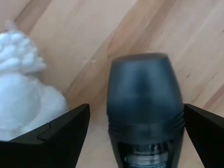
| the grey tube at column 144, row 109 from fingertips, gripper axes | 0.1cm right, 1.7cm up and 2.7cm back. |
